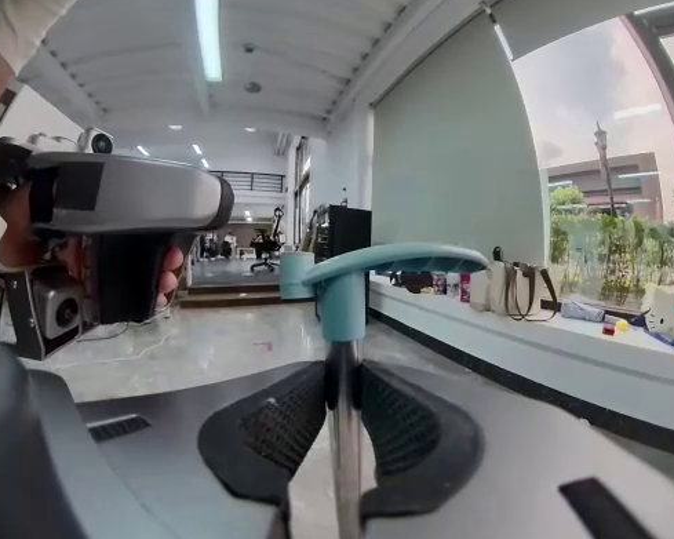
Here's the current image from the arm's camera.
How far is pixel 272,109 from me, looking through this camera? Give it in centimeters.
~274.4 centimeters
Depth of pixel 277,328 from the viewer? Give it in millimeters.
~1770 millimeters
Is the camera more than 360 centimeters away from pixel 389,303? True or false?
false
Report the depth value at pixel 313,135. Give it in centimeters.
~316.4 centimeters
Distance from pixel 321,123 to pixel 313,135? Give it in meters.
~0.268 meters
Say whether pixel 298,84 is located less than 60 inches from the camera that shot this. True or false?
false
